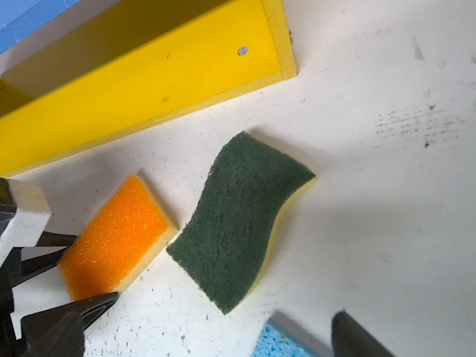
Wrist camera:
- remaining gripper advance to the wavy dark-green sponge at (235, 224)? Tell me briefly.
- The wavy dark-green sponge at (235, 224) is 3.7 inches ahead.
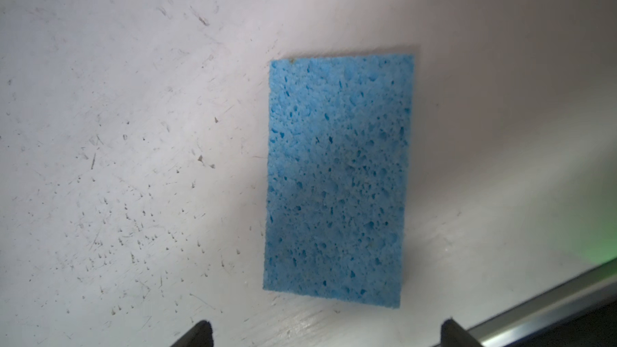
- remaining gripper advance to the loose light-blue sponge? Tell me briefly.
- The loose light-blue sponge is 1.9 inches ahead.
